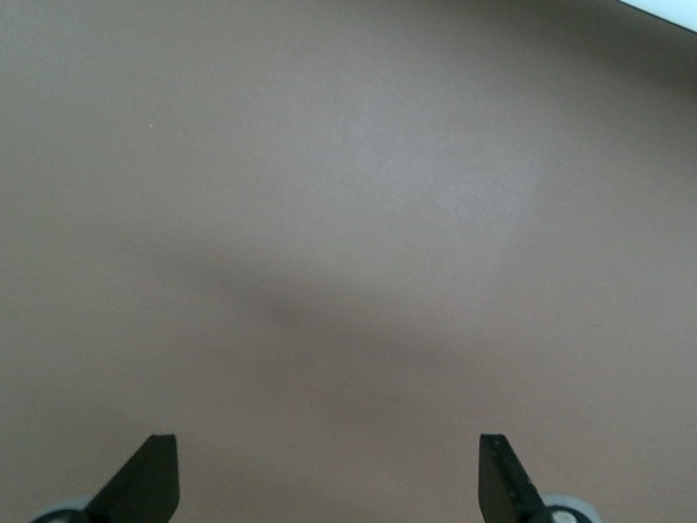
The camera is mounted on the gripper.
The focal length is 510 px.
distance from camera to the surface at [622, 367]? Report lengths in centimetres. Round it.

about 52 cm

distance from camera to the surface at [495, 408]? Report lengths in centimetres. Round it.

about 53 cm

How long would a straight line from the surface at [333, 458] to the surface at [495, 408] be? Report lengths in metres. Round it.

about 0.18 m

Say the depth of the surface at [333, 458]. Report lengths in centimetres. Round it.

about 54 cm

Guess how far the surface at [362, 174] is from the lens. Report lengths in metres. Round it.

about 0.52 m

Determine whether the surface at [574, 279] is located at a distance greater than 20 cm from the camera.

yep

